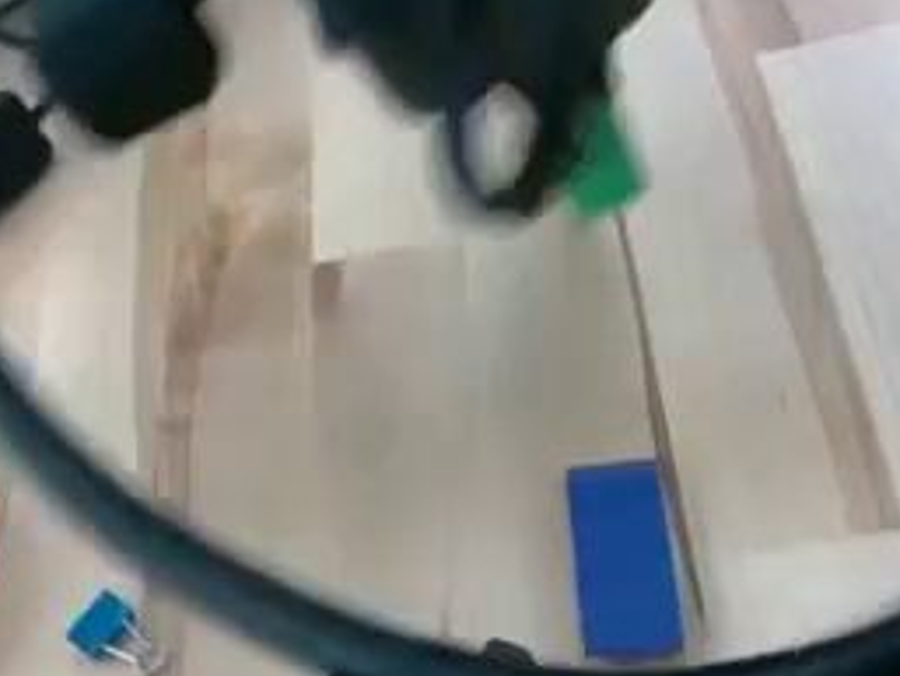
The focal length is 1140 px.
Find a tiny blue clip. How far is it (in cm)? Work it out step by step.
Location: (103, 635)
Opposite edges: (87, 611), (151, 675)
Apparent span = sqrt((151 - 87)^2 + (675 - 611)^2) = 91 px
Actual span: about 2.3 cm
Depth = focal length * actual span / apparent span = 1140 * 2.3 / 91 = 28.8 cm
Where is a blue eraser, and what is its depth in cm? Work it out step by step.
Location: (618, 516)
Opposite edges: (577, 567), (671, 556)
Apparent span = sqrt((671 - 577)^2 + (567 - 556)^2) = 95 px
Actual span: about 2.0 cm
Depth = focal length * actual span / apparent span = 1140 * 2.0 / 95 = 24.0 cm
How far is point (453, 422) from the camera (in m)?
0.284
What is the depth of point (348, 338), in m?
0.309
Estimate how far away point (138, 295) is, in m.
0.341
